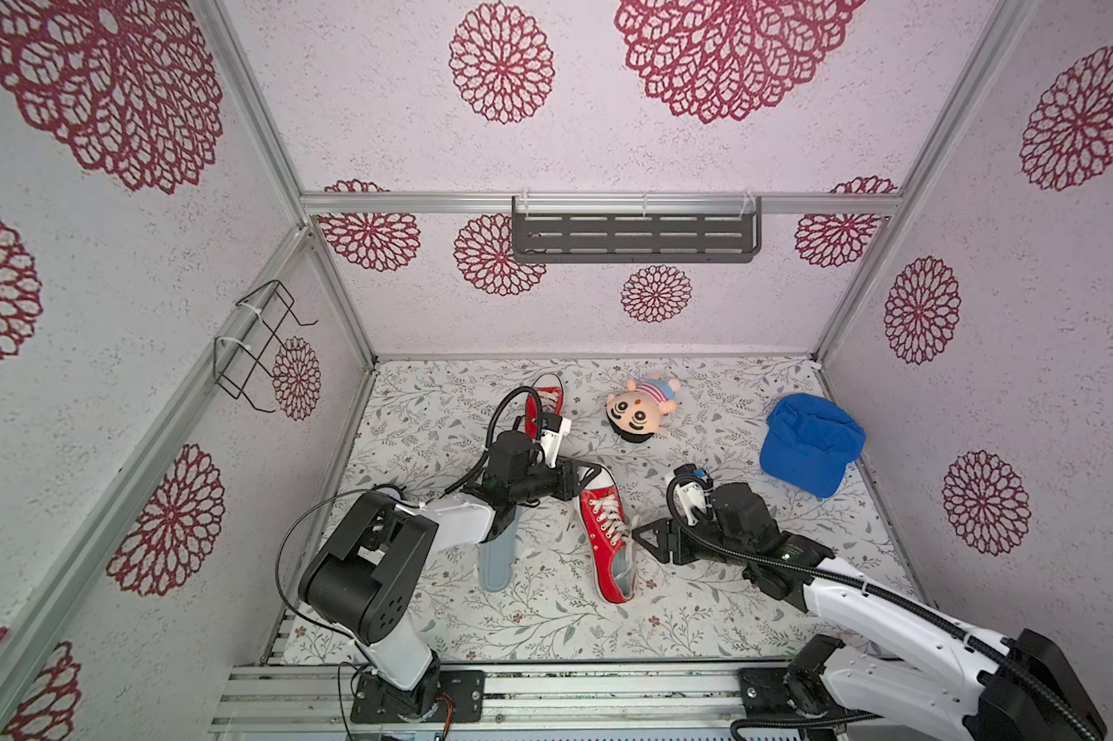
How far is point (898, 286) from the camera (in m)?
1.004
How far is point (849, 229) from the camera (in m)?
1.021
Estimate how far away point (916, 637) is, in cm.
47.6
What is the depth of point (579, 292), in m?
1.145
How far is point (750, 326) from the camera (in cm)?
122.1
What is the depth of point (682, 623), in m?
0.831
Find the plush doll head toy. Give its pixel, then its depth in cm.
(635, 414), 101.6 cm
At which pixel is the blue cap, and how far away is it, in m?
(809, 445), 1.023 m
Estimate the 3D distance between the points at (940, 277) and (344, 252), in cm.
119.5
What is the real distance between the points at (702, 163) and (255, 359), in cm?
86.4
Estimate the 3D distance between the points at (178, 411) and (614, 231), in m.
0.776
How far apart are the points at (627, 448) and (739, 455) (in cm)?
24.6
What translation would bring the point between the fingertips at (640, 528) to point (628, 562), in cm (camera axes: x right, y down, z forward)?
-1.9, 5.9, 1.0
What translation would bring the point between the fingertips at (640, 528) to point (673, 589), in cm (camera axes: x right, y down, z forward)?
7.0, 12.8, 6.8
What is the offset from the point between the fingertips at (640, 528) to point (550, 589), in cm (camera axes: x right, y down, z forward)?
-15.4, 12.8, 6.9
